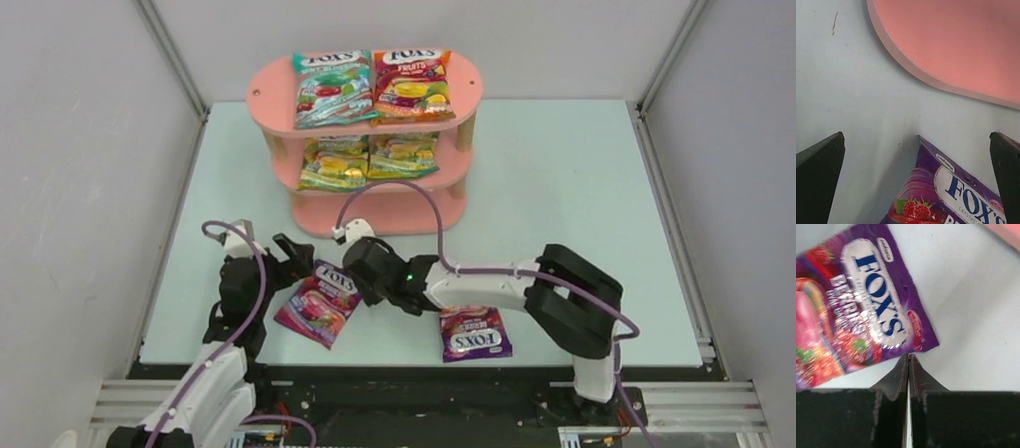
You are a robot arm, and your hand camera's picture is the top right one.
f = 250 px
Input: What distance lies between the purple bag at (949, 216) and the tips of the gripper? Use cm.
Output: about 7.5 cm
